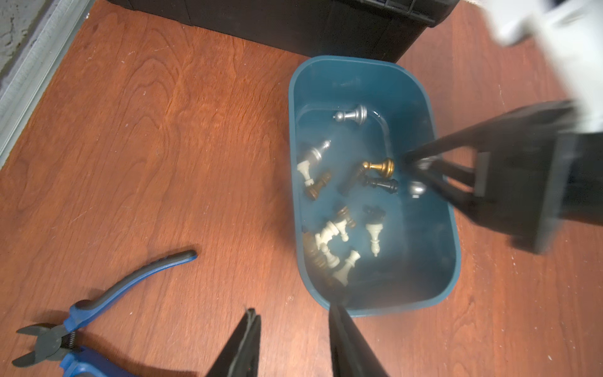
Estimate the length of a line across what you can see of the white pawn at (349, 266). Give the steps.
Real span: about 3.7 cm
Opposite edges: (339, 280), (359, 254)
Apparent span = sqrt((359 - 339)^2 + (280 - 254)^2) = 33 px
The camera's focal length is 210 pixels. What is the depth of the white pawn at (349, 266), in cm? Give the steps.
Depth = focal length * real span / apparent span = 210 * 3.7 / 33 = 23.5 cm
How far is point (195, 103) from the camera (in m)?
0.262
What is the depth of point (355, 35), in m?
0.259
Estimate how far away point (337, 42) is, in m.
0.272
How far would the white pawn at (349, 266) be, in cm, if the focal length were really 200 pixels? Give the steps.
Depth = focal length * real span / apparent span = 200 * 3.7 / 33 = 22.4 cm
